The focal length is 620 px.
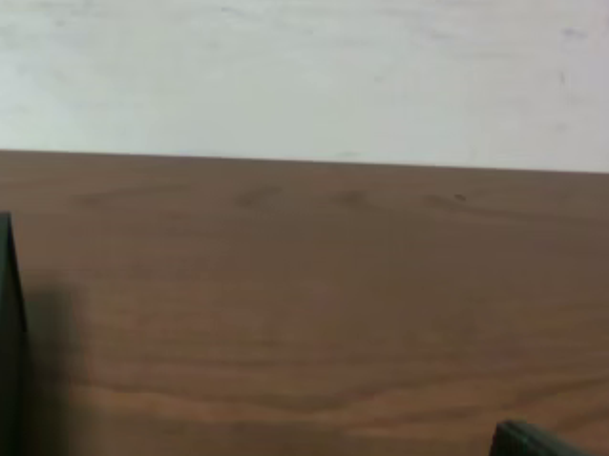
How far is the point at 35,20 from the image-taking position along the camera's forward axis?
528mm

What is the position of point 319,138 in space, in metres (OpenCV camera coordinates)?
(0.012, -0.085, 0.609)

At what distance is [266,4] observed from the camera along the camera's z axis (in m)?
0.55

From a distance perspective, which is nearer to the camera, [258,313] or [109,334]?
[109,334]

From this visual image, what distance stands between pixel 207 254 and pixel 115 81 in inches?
8.56

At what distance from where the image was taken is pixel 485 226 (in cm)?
53.8

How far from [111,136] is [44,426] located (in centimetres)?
35.3

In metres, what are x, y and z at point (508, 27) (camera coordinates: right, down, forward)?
(0.172, -0.173, 0.582)

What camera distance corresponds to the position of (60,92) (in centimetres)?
56.1

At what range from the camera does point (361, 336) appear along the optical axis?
392 mm

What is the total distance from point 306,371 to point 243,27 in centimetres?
32.6

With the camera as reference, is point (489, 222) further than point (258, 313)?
Yes

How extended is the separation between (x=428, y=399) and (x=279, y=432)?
0.286 ft

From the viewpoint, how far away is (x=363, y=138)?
2.018 ft

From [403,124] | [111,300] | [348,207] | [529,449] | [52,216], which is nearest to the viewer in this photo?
[529,449]

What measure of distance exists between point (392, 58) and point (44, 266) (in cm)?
35.6

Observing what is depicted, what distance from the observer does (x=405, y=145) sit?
0.62 metres

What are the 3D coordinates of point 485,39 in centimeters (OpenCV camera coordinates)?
(15.4, -16.5, 58.5)

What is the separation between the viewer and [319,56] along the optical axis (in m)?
0.57

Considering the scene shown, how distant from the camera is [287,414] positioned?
0.33 metres

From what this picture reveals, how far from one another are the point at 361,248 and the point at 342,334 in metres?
0.11

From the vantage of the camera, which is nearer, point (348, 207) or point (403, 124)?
point (348, 207)

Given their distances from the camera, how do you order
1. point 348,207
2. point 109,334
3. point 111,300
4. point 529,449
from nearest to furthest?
1. point 529,449
2. point 109,334
3. point 111,300
4. point 348,207
